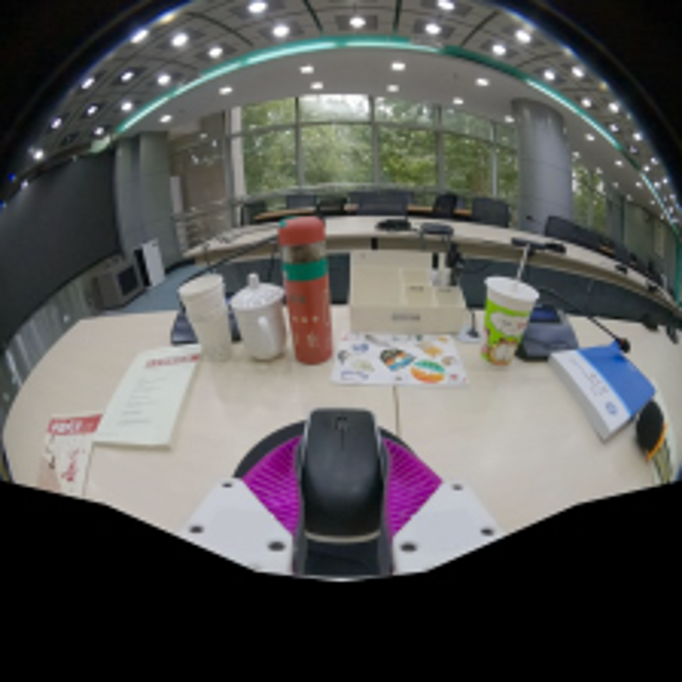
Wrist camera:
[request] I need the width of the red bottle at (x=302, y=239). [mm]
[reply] 56 millimetres
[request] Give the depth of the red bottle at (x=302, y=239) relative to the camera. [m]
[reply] 0.329 metres
